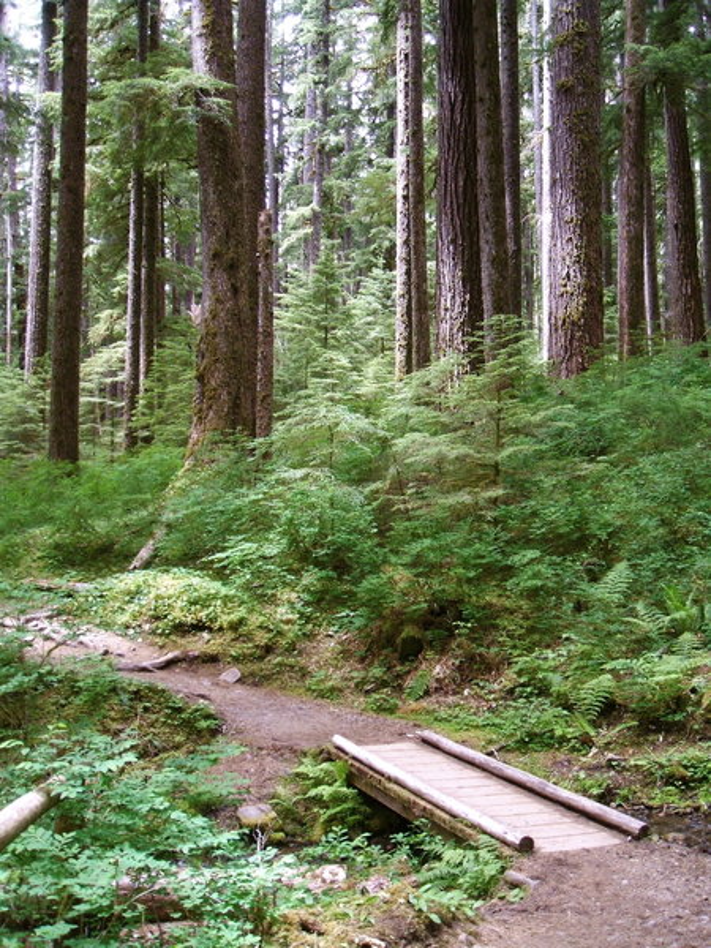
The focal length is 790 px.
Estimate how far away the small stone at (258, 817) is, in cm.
534.0
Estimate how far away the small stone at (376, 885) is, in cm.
420.3
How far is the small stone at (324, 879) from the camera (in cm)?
441.0
